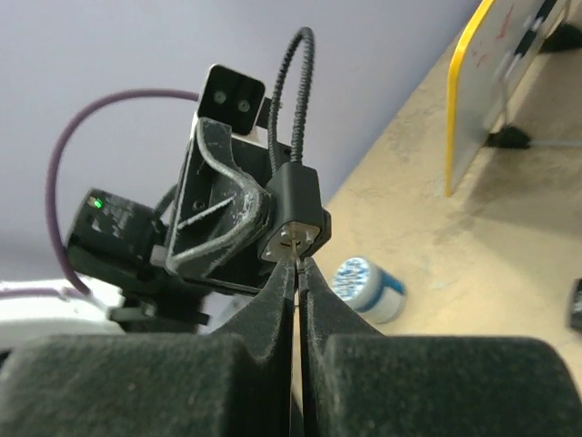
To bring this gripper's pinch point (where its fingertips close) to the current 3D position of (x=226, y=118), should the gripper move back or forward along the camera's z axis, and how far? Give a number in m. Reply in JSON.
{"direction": "forward", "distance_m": 0.134}

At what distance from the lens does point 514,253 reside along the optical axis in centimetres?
40.9

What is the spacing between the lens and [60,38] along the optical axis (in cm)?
56.5

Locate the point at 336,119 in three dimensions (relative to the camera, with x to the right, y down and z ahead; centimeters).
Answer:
(8.5, -18.2, 73.0)

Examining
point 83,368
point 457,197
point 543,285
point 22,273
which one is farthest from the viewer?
point 22,273

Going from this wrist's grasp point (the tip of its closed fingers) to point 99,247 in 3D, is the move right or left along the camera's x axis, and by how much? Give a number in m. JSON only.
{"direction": "left", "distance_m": 0.135}

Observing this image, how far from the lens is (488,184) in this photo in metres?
0.482

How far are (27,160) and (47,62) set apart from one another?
15.1cm

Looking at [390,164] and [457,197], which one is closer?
[457,197]

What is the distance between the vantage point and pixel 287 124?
70.8 cm

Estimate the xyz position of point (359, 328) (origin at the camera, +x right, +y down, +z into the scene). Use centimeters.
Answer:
(1.4, 2.3, 8.0)

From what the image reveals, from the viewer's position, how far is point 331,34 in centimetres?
67.4

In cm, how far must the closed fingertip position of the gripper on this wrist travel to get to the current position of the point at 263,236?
2.1

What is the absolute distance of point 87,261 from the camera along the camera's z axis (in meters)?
0.282

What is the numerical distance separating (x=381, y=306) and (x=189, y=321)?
24.3 centimetres

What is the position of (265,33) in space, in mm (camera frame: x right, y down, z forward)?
(-42, -300, 644)

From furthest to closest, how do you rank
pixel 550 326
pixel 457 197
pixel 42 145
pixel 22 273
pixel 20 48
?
pixel 22 273, pixel 42 145, pixel 20 48, pixel 457 197, pixel 550 326

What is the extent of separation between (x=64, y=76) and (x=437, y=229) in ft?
1.877

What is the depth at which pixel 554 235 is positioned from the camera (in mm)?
385

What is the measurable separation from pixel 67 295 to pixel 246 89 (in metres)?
0.250

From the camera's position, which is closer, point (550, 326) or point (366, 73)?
point (550, 326)

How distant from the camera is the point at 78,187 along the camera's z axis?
25.24 inches

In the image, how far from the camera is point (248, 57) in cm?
65.0

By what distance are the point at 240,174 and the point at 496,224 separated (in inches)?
14.47

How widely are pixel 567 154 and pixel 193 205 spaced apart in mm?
412

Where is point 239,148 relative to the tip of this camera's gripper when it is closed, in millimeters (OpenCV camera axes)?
(-36, -63, 111)

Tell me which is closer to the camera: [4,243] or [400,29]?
[4,243]
